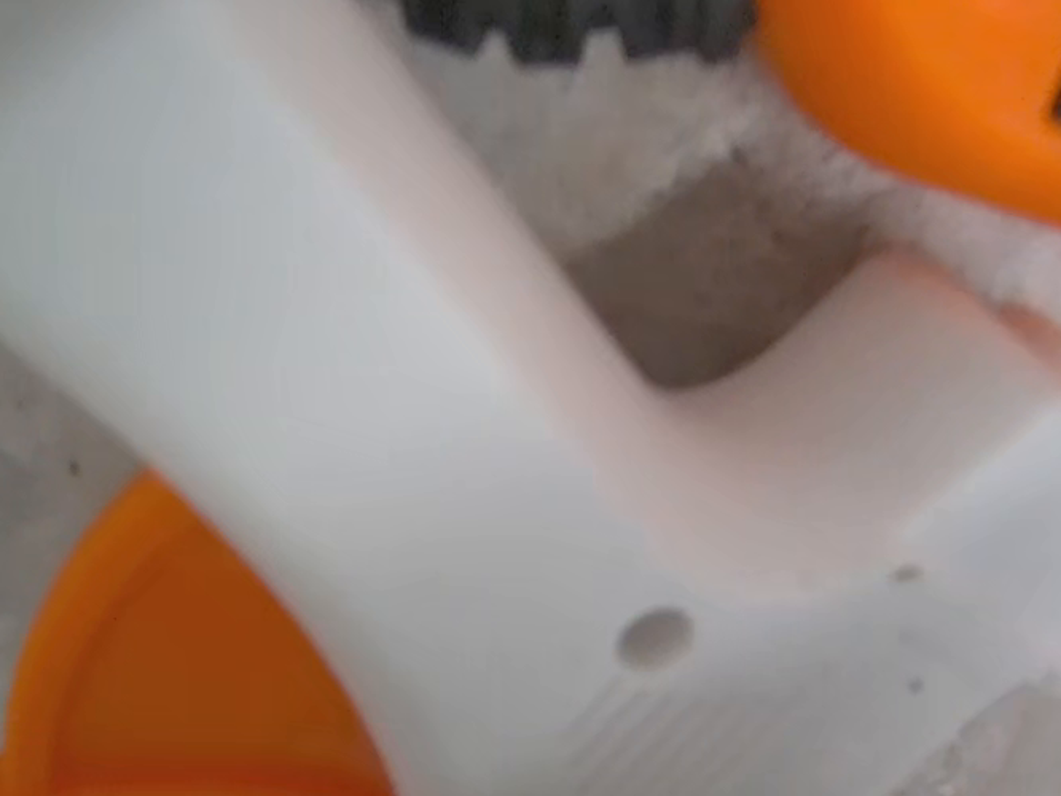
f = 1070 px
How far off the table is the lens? 0.078m
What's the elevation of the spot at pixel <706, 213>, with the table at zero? 0.000m
